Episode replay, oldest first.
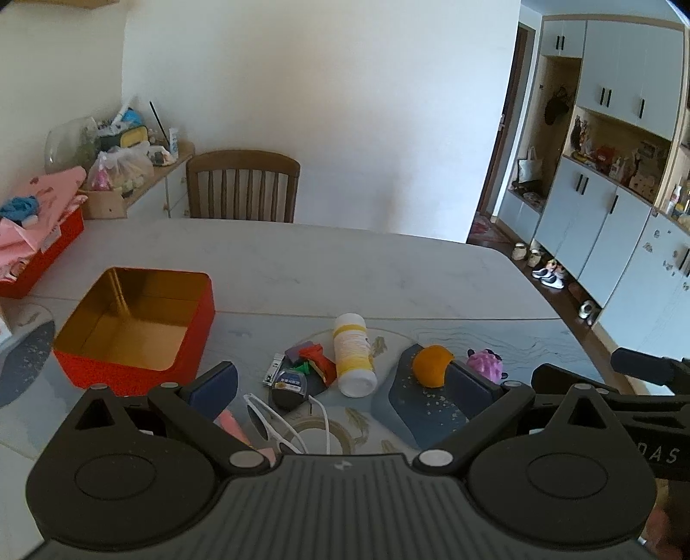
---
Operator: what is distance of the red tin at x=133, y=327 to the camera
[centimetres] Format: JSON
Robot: {"answer_cm": 41.1}
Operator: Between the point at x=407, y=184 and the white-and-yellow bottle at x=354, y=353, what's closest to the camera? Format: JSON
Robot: {"answer": "white-and-yellow bottle at x=354, y=353"}
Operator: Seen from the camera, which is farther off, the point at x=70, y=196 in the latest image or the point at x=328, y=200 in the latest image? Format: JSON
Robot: {"answer": "point at x=328, y=200 in the latest image"}
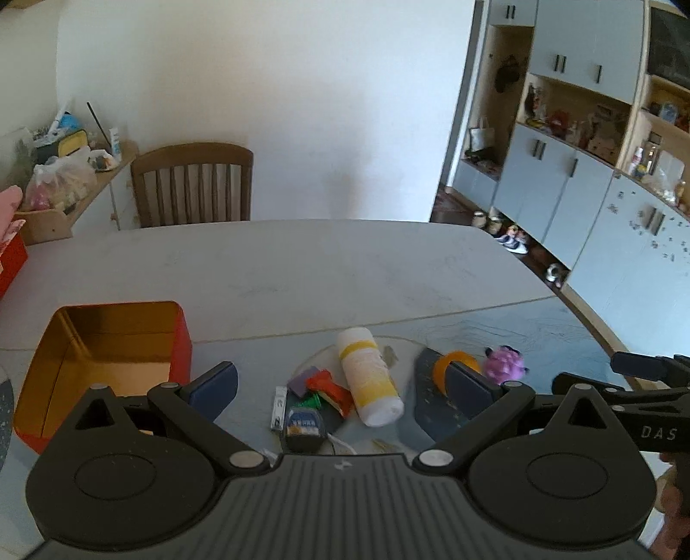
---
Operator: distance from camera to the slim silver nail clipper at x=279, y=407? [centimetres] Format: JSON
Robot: {"answer_cm": 31.3}
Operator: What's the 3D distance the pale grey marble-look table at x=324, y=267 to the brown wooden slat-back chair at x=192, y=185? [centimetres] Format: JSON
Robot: {"answer_cm": 83.2}
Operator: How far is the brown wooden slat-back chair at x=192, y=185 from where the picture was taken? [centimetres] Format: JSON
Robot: {"answer_cm": 107.3}
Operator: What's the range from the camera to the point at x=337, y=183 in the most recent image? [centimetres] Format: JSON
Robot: {"answer_cm": 130.6}
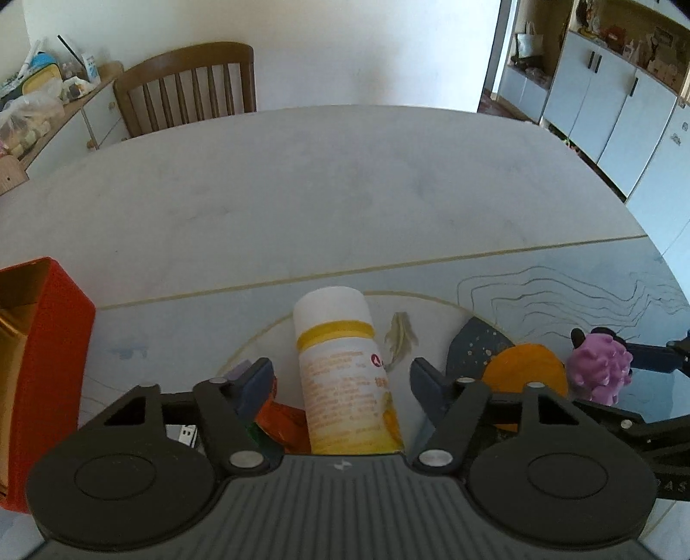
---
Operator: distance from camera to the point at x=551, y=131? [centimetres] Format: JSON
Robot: {"answer_cm": 190.8}
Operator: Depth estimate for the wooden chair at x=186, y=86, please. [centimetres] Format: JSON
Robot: {"answer_cm": 78.8}
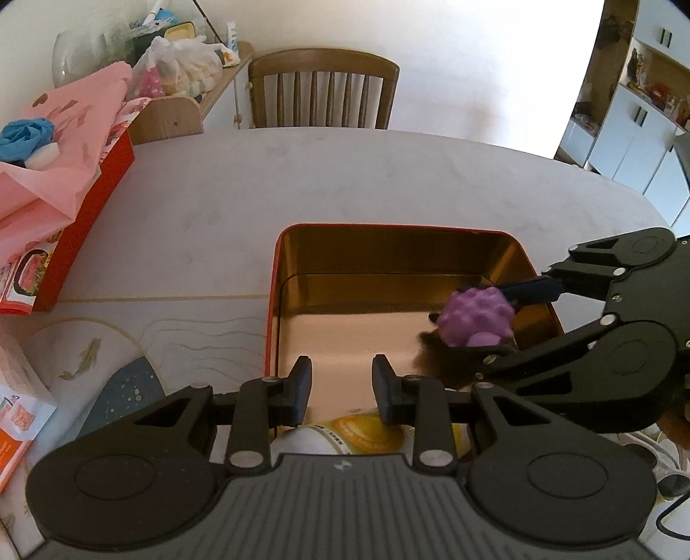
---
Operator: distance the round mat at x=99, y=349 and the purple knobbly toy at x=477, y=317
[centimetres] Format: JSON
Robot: {"answer_cm": 28.5}
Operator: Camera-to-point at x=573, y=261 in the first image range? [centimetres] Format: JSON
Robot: {"answer_cm": 201.9}
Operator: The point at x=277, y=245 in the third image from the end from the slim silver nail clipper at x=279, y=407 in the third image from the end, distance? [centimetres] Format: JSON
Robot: {"answer_cm": 32.2}
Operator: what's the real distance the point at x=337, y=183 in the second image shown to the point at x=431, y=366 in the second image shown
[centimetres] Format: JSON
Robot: {"answer_cm": 106.9}
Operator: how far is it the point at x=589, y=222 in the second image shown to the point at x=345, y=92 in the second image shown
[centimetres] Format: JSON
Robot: {"answer_cm": 178.9}
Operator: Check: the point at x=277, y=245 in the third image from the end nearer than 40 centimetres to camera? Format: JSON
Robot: {"answer": false}
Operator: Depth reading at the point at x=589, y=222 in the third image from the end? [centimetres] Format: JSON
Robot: {"answer_cm": 166.8}
